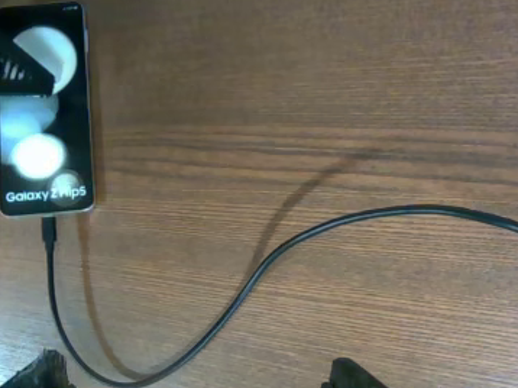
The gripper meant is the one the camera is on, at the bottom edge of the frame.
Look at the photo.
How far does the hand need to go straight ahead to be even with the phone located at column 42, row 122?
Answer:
28.5 centimeters.
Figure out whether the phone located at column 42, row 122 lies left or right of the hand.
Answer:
Left.
